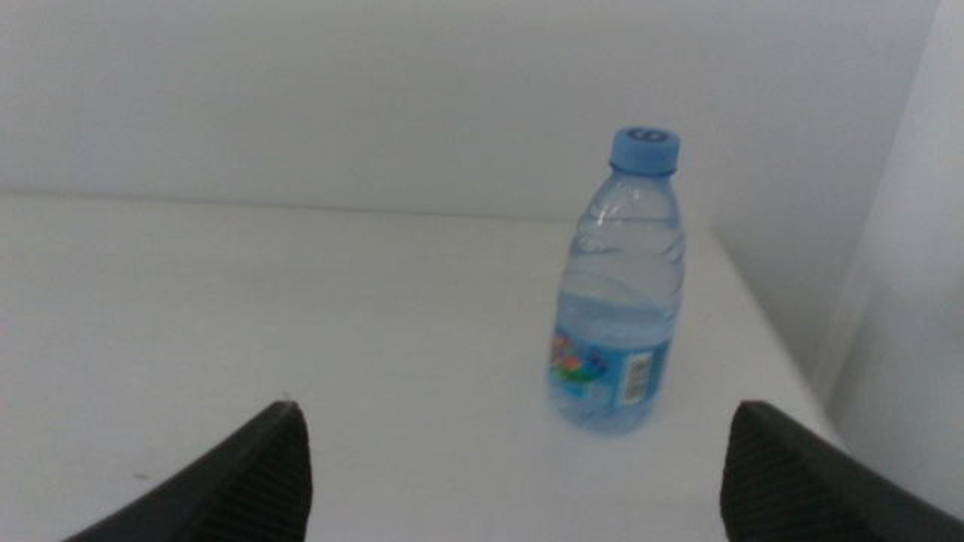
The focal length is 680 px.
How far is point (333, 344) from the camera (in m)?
0.45
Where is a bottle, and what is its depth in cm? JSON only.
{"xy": [621, 286], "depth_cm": 33.9}
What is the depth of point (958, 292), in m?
0.51
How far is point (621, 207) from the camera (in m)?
0.33
